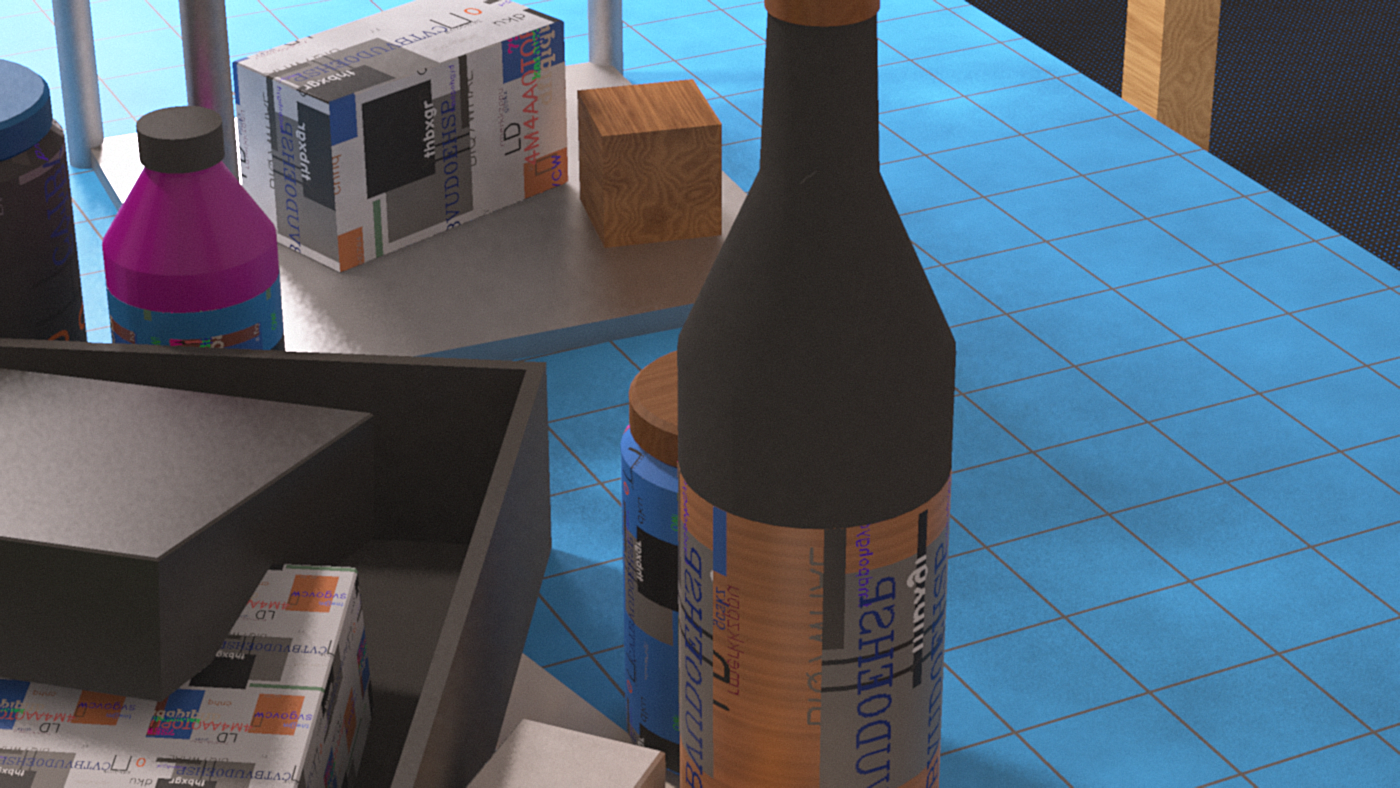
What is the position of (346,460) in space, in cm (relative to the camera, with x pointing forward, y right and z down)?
(96.5, -11.2, 2.1)

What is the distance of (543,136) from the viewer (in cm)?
132.9

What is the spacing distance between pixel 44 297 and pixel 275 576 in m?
0.242

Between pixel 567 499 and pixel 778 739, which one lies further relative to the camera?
pixel 567 499

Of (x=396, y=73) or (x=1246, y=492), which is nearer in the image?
(x=1246, y=492)

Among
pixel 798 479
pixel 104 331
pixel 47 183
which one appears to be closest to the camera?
pixel 798 479

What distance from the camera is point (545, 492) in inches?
42.11

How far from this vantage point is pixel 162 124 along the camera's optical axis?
1.062 m

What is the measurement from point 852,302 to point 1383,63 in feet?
9.817

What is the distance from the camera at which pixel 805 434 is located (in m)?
0.796

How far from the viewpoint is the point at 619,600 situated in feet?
3.483

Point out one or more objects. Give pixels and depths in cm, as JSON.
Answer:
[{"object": "cube", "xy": [650, 162], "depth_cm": 127.8}]

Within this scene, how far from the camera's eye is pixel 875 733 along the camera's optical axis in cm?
84.5

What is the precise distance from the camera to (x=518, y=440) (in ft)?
3.306

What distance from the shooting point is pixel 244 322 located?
1.075 m

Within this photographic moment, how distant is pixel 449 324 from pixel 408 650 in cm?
23.1

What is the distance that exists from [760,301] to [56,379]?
1.032 ft

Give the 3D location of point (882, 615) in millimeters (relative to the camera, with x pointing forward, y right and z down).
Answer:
(828, 50, 60)
